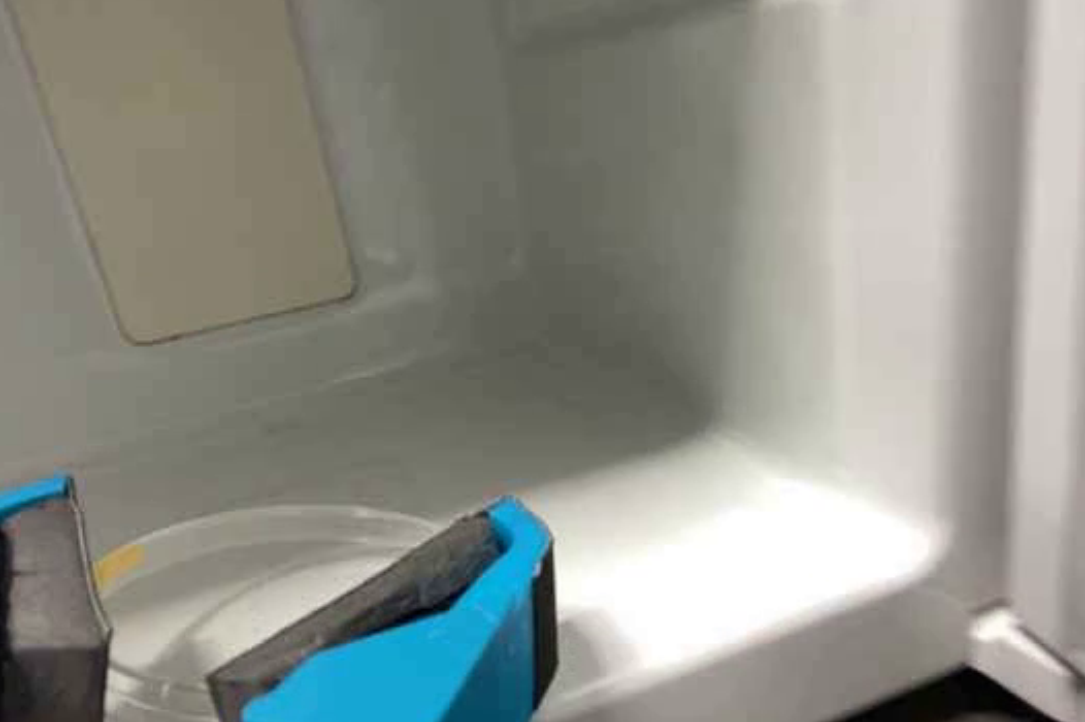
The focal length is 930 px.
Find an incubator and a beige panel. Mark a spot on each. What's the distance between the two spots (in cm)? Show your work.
Incubator: at (819, 260), depth ~ 23.9 cm
Beige panel: at (176, 137), depth ~ 39.2 cm
Difference across the image ~ 23.9 cm
Depth difference = 39.2 - 23.9 = 15.3 cm
Straight-line distance = sqrt(difference across the image**2 + depth difference**2) = sqrt(23.9**2 + 15.3**2) = 28.4 cm
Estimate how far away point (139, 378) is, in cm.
41.9
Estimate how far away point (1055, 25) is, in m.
0.160
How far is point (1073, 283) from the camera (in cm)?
17.3
